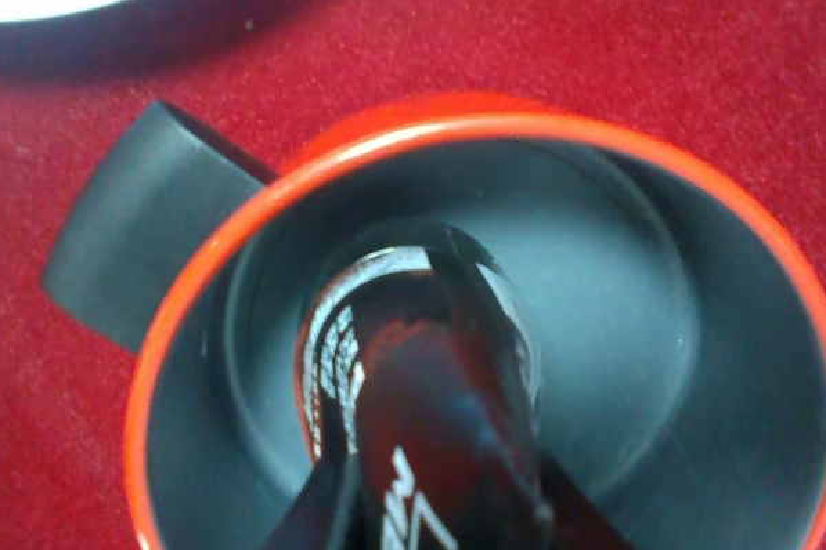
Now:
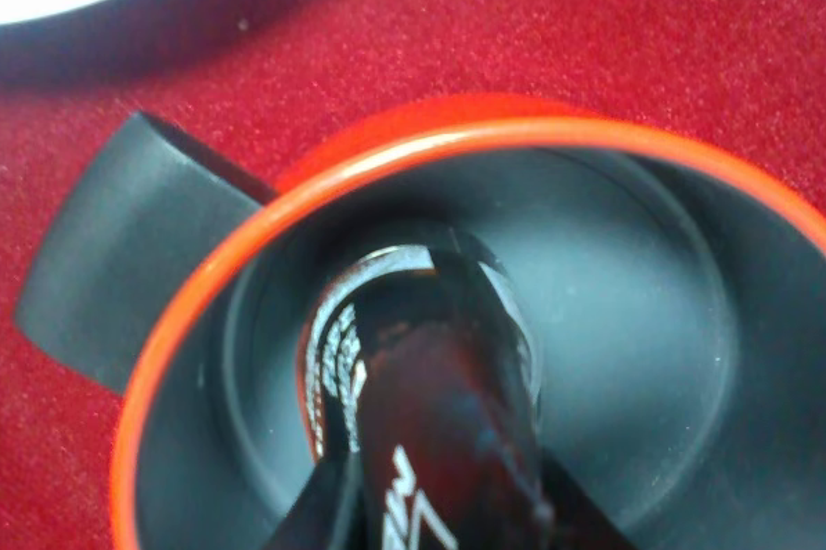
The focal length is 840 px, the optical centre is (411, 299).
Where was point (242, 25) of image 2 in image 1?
[248, 24]
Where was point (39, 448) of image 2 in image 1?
[51, 413]
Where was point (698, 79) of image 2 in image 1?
[663, 82]
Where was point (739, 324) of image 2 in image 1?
[699, 308]
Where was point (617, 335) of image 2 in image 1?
[588, 317]
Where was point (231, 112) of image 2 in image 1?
[236, 103]
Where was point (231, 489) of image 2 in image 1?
[229, 452]
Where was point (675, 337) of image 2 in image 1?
[641, 320]
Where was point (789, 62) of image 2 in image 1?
[746, 68]
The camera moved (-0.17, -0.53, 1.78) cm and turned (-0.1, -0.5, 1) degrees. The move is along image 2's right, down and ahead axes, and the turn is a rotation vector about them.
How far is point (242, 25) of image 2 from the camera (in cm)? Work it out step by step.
Same point in image 1: (248, 24)
Lens distortion: small
With the camera's turn undone = (248, 24) rotated by (0.1, 0.5, -1) degrees = (251, 26)
Disparity in x = 251 - 242 = 9 px, too small to triangulate
Estimated depth ≈ 18.6 cm
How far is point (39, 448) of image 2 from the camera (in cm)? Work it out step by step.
Same point in image 1: (51, 413)
Lens distortion: small
With the camera's turn undone = (51, 413) rotated by (0.1, 0.5, -1) degrees = (62, 417)
Disparity in y = 417 - 448 = -31 px
Pixels from centre = 417 - 299 = 118 px
Depth = (focal length × move down - pixels from centre × move ahead) / disparity = (840 × (-0.53) - 118 × 1.78) / (-31) = (-445.2 - 210.04) / (-31) = -655.24 / (-31) = 21.1 cm
